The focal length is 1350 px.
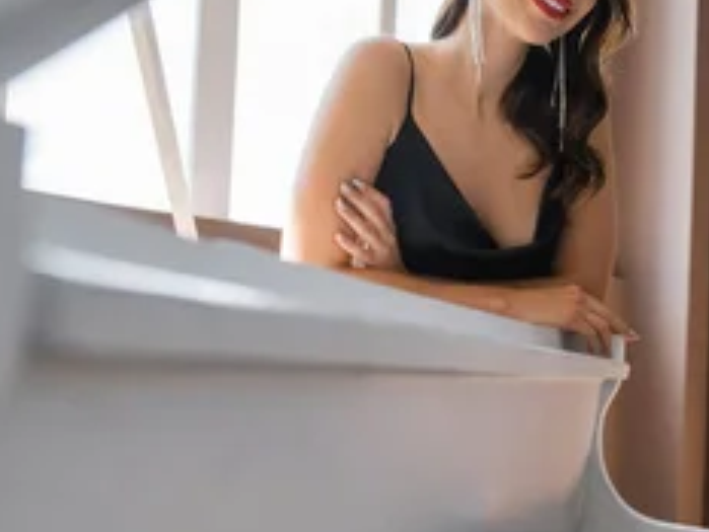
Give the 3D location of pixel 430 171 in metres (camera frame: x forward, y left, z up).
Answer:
(2.19, -0.12, 0.15)

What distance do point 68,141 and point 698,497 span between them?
90.2 inches

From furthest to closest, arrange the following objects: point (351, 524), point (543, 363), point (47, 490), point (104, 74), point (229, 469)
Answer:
point (104, 74), point (543, 363), point (351, 524), point (229, 469), point (47, 490)

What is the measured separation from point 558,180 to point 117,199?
109 cm

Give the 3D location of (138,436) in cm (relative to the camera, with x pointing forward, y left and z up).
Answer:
(51, 8, -6)

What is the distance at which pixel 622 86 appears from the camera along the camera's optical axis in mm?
4359

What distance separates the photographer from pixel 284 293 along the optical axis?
0.58m

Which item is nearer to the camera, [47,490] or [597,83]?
[47,490]

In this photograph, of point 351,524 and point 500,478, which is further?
point 500,478

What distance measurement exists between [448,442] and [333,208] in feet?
3.85

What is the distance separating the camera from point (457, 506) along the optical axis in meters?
1.03

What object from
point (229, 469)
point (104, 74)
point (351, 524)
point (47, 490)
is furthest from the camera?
point (104, 74)

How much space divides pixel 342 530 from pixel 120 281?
371 millimetres

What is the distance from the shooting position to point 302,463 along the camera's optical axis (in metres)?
0.68

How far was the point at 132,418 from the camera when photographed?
505 mm

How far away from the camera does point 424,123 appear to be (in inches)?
88.1

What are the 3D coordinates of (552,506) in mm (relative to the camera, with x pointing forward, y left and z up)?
(1544, -230, -279)

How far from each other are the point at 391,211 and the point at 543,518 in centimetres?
78

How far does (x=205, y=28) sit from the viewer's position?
10.8 ft

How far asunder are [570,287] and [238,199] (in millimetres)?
1777

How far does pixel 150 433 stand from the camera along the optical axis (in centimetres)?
52

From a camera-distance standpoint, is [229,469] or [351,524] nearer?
[229,469]

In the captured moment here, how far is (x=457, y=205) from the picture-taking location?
7.13ft
